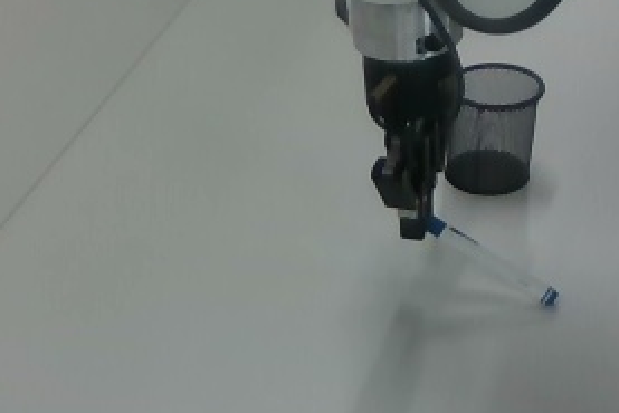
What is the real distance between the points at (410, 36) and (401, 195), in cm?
13.6
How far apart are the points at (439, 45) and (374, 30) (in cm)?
5.1
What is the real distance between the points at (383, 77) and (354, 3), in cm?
6.3
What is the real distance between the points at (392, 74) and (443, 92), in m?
0.04
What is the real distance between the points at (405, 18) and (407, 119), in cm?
8.9
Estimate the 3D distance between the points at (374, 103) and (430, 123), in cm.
6.3
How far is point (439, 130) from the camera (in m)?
1.14
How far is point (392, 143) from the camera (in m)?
1.11
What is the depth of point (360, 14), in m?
1.06
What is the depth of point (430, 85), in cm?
108.0
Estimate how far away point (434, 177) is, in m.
1.17
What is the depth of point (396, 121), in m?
1.10
